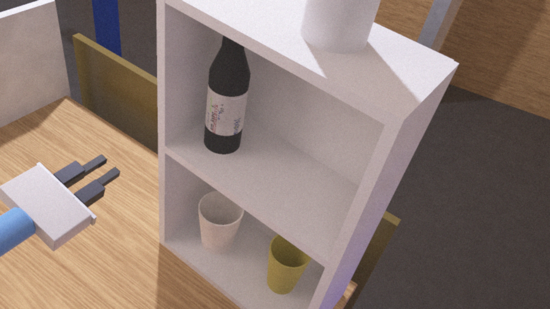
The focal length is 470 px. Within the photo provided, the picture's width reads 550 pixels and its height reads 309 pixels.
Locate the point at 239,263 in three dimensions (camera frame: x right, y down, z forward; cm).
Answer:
(-6.9, 21.3, 90.4)

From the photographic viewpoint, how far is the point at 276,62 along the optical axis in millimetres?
513

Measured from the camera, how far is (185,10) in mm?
562

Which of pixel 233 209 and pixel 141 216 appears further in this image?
pixel 141 216

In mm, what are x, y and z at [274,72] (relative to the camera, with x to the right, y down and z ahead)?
(-1, -130, 738)

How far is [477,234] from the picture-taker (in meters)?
2.022

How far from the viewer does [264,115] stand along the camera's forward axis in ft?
2.619

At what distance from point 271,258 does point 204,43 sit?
0.379 metres

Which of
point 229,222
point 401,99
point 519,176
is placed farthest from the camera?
point 519,176

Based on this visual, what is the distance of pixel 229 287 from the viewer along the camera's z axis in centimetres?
86.4

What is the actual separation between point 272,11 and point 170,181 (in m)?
0.373

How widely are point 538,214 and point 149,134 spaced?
1.875 metres

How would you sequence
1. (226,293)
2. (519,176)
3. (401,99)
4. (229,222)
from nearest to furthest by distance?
(401,99)
(226,293)
(229,222)
(519,176)

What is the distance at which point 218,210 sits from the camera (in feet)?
3.004

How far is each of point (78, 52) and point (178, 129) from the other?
0.588m

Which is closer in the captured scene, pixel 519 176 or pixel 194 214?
pixel 194 214

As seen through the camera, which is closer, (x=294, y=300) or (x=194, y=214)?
(x=294, y=300)

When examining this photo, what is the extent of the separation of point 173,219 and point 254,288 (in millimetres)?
202

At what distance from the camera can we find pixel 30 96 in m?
1.112

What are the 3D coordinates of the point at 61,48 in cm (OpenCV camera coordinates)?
(-51.3, -25.5, 112.0)

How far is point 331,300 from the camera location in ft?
2.579

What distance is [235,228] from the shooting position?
0.859 metres

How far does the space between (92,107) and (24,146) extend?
256mm
